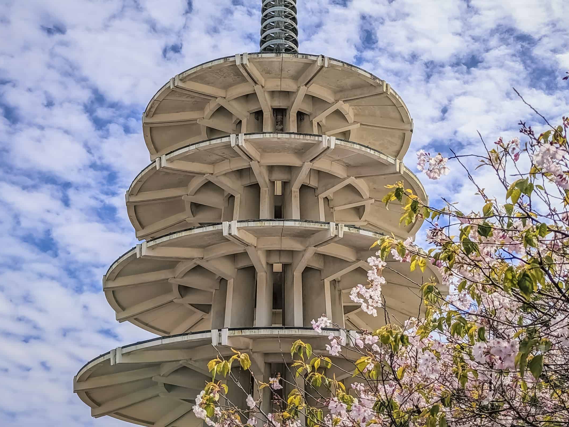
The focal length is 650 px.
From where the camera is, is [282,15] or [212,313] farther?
[282,15]

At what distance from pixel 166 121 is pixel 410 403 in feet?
68.9

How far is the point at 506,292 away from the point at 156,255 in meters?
17.0

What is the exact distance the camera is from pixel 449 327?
29.6 ft

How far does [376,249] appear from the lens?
2448cm

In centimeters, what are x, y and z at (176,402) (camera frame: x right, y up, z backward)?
(-455, -797, -2757)

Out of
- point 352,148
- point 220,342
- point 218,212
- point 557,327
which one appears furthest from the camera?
point 218,212

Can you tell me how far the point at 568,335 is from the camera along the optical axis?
7700 mm

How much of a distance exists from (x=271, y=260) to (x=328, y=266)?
7.40 ft

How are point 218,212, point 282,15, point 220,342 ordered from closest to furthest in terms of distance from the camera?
point 220,342 < point 218,212 < point 282,15

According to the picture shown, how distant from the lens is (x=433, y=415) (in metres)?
7.97

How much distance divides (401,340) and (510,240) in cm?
207

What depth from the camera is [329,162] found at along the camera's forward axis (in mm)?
25611

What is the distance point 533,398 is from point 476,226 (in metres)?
2.50

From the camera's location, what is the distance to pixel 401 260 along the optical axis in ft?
34.0

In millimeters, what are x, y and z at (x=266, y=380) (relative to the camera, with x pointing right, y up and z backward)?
(-623, -5878, -22908)

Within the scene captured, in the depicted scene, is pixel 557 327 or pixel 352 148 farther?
pixel 352 148

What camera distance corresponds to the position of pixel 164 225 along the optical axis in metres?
29.3

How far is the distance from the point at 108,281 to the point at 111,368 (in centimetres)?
368

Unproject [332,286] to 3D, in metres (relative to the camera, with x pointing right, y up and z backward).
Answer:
(1.93, -2.93, -26.12)

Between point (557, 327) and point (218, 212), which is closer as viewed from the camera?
point (557, 327)

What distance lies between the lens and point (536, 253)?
29.1ft

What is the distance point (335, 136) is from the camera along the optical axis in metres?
26.8
